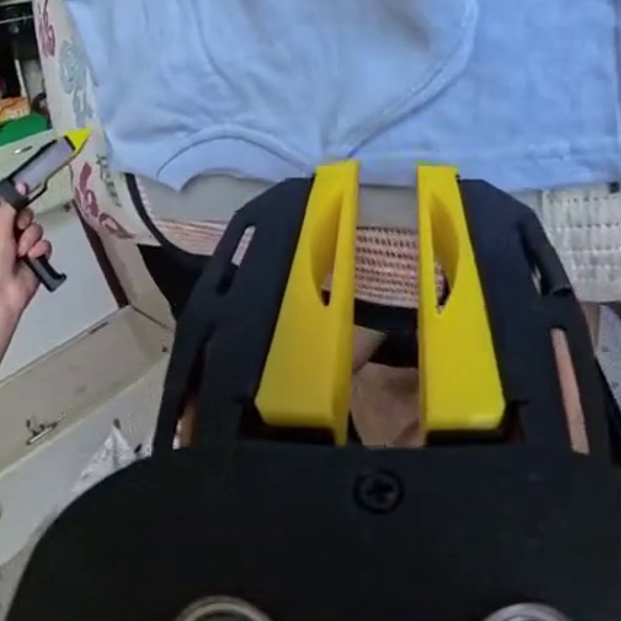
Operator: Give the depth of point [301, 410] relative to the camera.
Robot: 2.8 inches
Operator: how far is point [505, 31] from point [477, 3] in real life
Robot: 0.8 inches
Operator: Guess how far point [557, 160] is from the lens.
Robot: 7.2 inches
